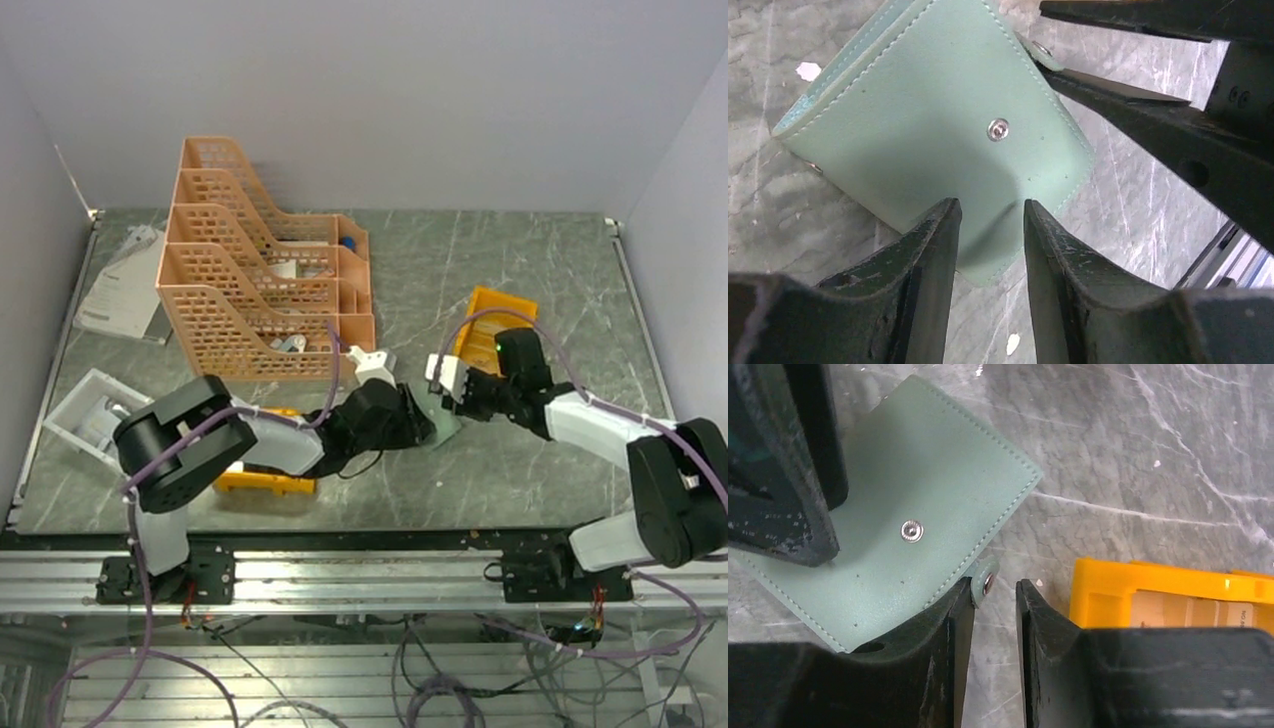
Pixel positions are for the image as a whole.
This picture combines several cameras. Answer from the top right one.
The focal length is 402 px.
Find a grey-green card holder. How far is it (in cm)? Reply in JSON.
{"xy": [944, 116], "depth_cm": 13.1}
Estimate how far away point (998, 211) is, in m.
0.16
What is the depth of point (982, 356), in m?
0.19
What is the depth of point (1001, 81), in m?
0.14
